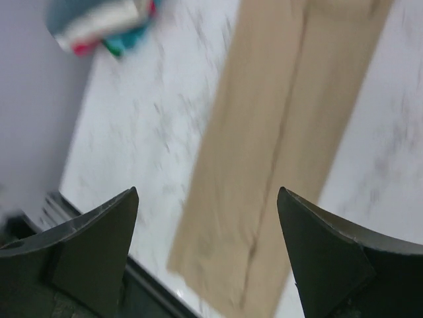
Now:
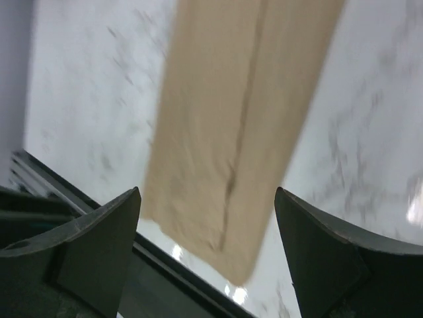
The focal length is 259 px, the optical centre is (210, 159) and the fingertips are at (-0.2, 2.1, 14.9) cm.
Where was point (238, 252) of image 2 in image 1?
[257, 311]
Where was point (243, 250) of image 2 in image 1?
[261, 309]
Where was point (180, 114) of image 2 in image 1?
[211, 184]
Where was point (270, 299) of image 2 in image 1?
out of view
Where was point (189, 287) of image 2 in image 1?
out of view
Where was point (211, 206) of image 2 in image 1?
[234, 267]
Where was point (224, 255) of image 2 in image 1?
[244, 313]
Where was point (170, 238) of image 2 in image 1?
[194, 292]
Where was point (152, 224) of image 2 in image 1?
[177, 276]
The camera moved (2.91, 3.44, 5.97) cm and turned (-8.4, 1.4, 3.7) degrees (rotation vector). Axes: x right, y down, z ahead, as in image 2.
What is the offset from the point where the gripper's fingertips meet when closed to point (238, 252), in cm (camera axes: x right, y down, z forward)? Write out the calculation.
Same point in image 1: (257, 311)
Lens distortion: small
Corrected for the turn = (257, 311) rotated by (8.4, -1.4, -3.7) degrees = (255, 260)
Parallax in x = 255 - 238 = 17 px
Pixels from centre = 255 - 210 = 45 px
Depth = (focal length · move right - pixels from centre · move ahead) / parallax = (259 · 2.91 - 45 · 5.97) / 17 = (753.69 - 268.65) / 17 = 485.04 / 17 = 28.5 cm
Right of the camera = (x - centre x) · depth / focal length = (238 - 210) · 28.5 / 259 = 3.1 cm
Down from the camera = (y - centre y) · depth / focal length = (252 - 159) · 28.5 / 259 = 10.2 cm
Offset = (right, down, depth) - fingertips = (3.1, 10.2, 28.5) - (-0.2, 2.1, 14.9) = (3.3, 8.1, 13.6) cm
Between the fingers? no
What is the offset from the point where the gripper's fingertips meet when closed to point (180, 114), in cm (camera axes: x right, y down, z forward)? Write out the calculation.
Same point in image 1: (211, 184)
Lens distortion: small
Corrected for the turn = (211, 184) rotated by (8.4, -1.4, -3.7) degrees = (205, 146)
Parallax in y = 146 - 114 = 32 px
Pixels from centre = 146 - 159 = -13 px
Depth = (focal length · move down - pixels from centre · move ahead) / parallax = (259 · 3.44 - (-13) · 5.97) / 32 = (890.96 - (-77.61)) / 32 = 968.57 / 32 = 30.3 cm
Right of the camera = (x - centre x) · depth / focal length = (180 - 210) · 30.3 / 259 = -3.5 cm
Down from the camera = (y - centre y) · depth / focal length = (114 - 159) · 30.3 / 259 = -5.3 cm
Offset = (right, down, depth) - fingertips = (-3.5, -5.3, 30.3) - (-0.2, 2.1, 14.9) = (-3.3, -7.4, 15.4) cm
Between the fingers? no
